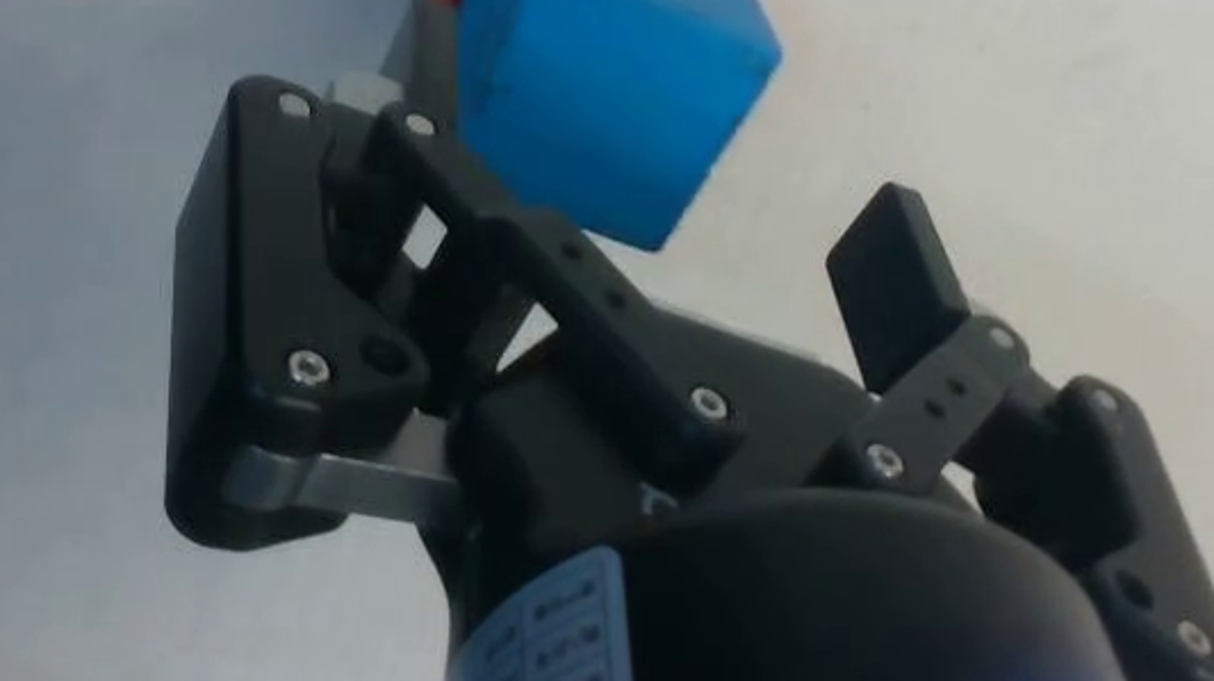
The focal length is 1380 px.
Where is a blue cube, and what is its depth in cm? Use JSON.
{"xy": [618, 48], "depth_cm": 25.4}
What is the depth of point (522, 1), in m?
0.248
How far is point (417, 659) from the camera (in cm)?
50.3
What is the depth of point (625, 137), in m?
0.266
